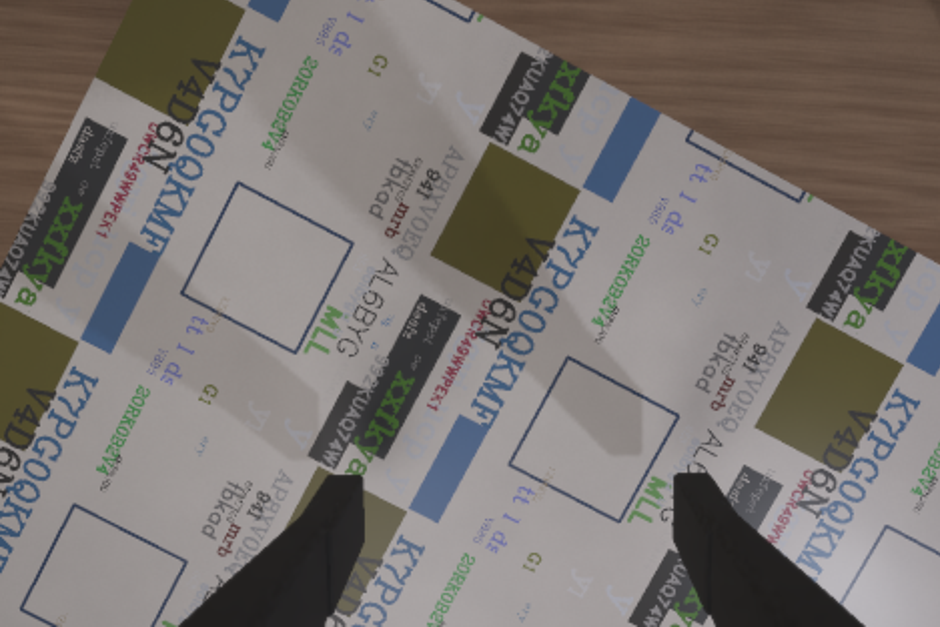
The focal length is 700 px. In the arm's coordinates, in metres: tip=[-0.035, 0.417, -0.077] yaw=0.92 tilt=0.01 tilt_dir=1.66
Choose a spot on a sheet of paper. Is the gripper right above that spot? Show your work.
Sheet of paper: at (463, 327)
Going straight down, the gripper lands at: (517, 474)
Error right in the image ≈ -0.014 m
Error up in the image ≈ 0.040 m
Image right, in the arm's axes = (cos(yaw), sin(yaw)) = (cos(0.92), sin(0.92)) = (0.606, 0.796)
Image up, in the arm's axes = (-sin(yaw), cos(yaw)) = (-0.796, 0.606)
Move = error right × image right + error up × image up = -0.014 × (0.606, 0.796) + 0.040 × (-0.796, 0.606) = (-0.040, 0.013) m
Target = tip + move = (-0.035, 0.417) + (-0.040, 0.013) = (-0.075, 0.430) m
Length of the move = √((-0.040)² + 0.013²) = 0.042 m
Lined up (within 0.02 m)? 0.042 ≥ 0.02, so no
